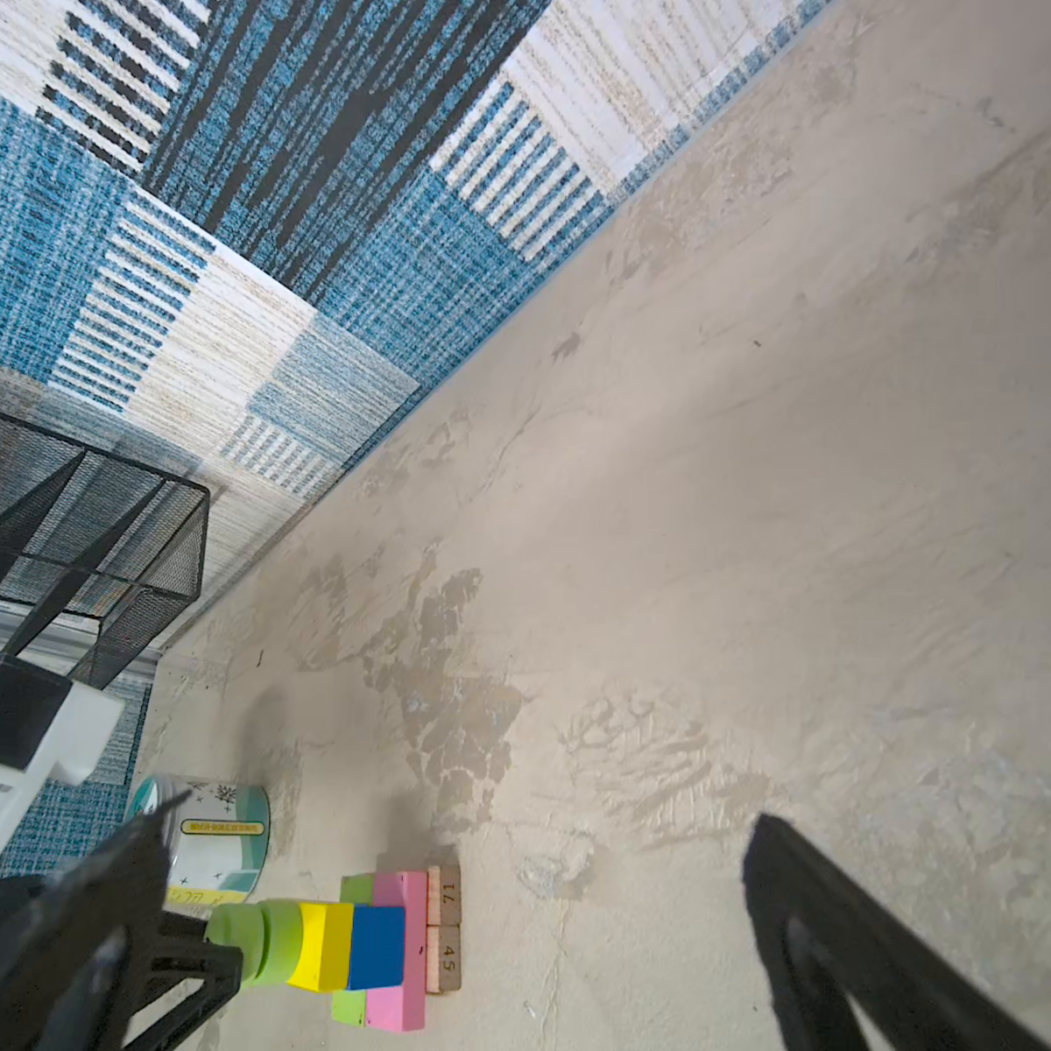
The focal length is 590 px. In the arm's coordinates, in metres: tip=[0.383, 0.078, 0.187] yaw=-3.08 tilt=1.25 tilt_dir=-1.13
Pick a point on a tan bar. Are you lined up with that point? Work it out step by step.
Tan bar: at (448, 958)
Spot straight below the gripper: (848, 906)
Gap right in the image ≈ -0.182 m
Gap up in the image ≈ -0.011 m
Image right, in the arm's axes = (cos(yaw), sin(yaw)) = (cos(-3.08), sin(-3.08)) = (-0.998, -0.062)
Image up, in the arm's axes = (-sin(yaw), cos(yaw)) = (0.062, -0.998)
Move = gap right × image right + gap up × image up = -0.182 × (-0.998, -0.062) + (-0.011) × (0.062, -0.998) = (0.181, 0.022) m
New position = tip + move = (0.383, 0.078) + (0.181, 0.022) = (0.564, 0.100) m
Length of the move = √(0.181² + 0.022²) = 0.182 m
Lined up (within 0.02 m)? 0.182 ≥ 0.02, so no
